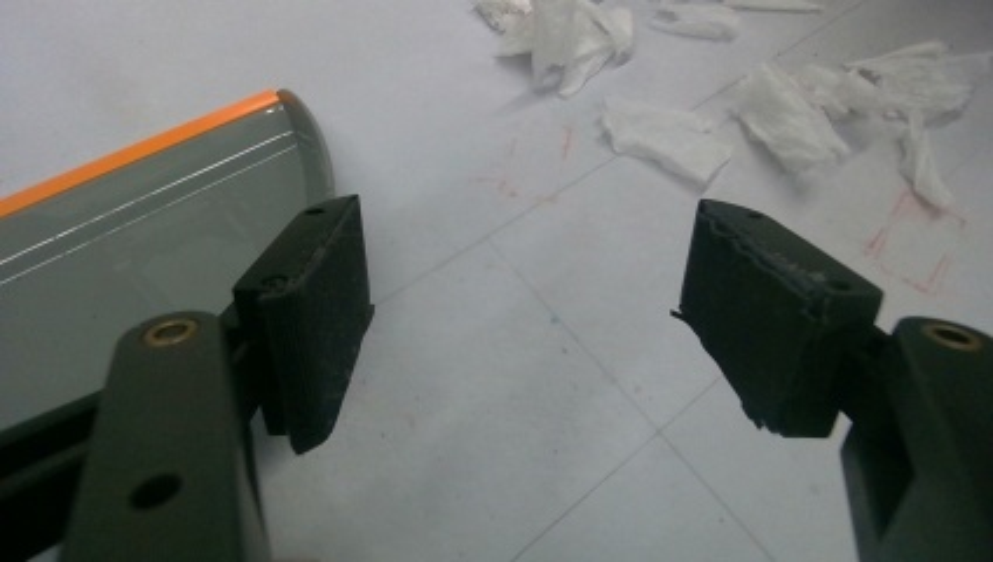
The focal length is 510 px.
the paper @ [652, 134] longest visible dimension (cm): 5
